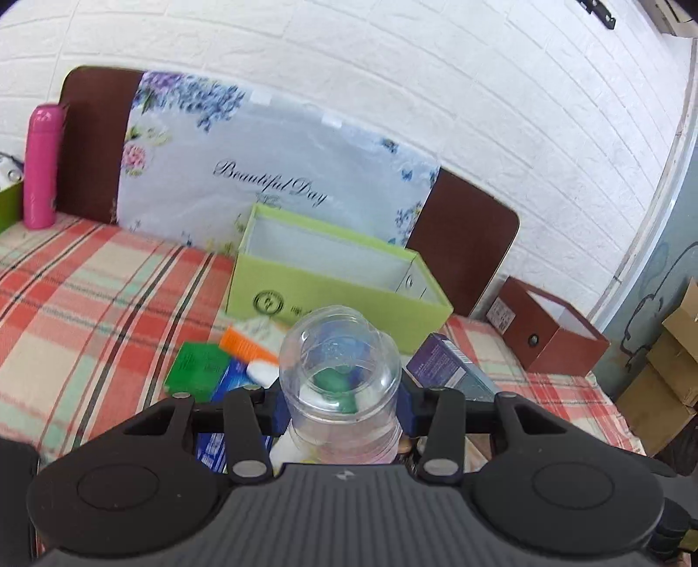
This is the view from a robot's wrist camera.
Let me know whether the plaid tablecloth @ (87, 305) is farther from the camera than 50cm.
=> no
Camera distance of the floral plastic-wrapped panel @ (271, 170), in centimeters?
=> Roughly 43.6cm.
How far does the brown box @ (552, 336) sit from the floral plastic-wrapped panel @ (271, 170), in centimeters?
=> About 54.0cm.
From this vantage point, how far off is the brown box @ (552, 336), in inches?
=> The depth is 19.2in.
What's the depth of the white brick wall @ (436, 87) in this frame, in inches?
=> Roughly 16.5in from the viewpoint.
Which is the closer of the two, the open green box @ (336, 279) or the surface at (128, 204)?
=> The open green box @ (336, 279) is nearer the lens.
